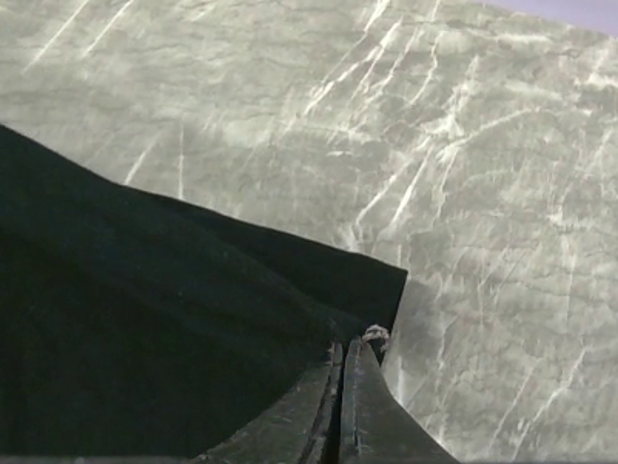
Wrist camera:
- Is point 292,299 more in the foreground than point 439,0?
- yep
- please estimate depth for point 3,413
[cm]
- Depth: 22.4 centimeters.
- How far back from the lens is point 14,124? [cm]
- The camera is 27.5 centimeters from point 14,124.
